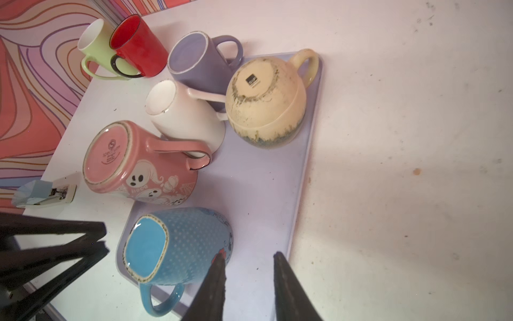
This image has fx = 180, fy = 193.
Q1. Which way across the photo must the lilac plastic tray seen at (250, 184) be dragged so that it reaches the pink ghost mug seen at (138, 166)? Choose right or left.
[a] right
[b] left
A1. [b] left

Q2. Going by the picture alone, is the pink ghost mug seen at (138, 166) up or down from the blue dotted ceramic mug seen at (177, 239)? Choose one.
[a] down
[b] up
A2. [b] up

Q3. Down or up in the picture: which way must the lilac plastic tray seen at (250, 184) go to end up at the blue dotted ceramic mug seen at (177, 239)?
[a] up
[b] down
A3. [b] down

